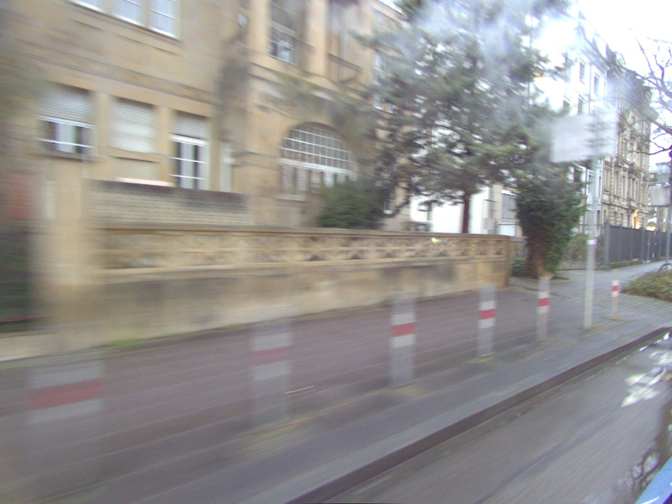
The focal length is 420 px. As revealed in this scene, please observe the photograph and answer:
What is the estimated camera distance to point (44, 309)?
451 cm

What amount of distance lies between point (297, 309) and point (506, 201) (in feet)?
68.4

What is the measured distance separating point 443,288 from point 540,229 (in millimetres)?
6013

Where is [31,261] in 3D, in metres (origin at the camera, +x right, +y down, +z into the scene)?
(-3.26, 0.09, 4.62)

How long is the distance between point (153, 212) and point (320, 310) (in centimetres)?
449

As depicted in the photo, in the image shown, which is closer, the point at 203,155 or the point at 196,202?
the point at 196,202

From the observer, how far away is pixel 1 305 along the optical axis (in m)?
4.46

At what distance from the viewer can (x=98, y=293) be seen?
15.6ft

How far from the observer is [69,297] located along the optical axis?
4.57 metres

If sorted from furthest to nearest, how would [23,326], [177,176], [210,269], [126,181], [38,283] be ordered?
[177,176]
[126,181]
[210,269]
[38,283]
[23,326]

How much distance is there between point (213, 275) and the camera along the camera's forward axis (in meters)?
5.63

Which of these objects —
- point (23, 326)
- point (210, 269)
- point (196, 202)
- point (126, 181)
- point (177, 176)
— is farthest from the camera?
point (177, 176)

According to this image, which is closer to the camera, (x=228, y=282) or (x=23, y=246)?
(x=23, y=246)

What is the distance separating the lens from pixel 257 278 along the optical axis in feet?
20.0

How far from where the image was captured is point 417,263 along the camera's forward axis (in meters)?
8.70

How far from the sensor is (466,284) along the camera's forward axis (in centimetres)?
1004

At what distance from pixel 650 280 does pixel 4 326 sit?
13999mm

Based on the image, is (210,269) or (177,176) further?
(177,176)

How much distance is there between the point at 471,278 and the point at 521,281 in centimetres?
311

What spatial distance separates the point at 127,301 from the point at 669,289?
12694 millimetres

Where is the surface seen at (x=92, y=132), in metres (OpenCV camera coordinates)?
(-5.75, -2.70, 10.07)

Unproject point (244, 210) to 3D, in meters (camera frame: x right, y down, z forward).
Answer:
(-2.26, -0.99, 10.43)

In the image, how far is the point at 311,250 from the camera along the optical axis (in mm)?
6835
